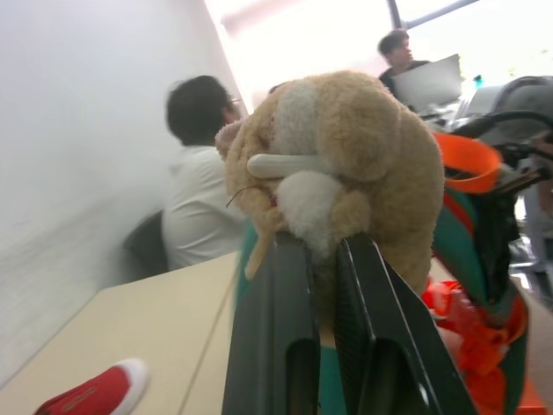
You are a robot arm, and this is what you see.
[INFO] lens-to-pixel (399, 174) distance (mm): 100
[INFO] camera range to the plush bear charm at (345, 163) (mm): 93
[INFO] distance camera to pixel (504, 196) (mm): 219
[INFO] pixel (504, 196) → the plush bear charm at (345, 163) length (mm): 178
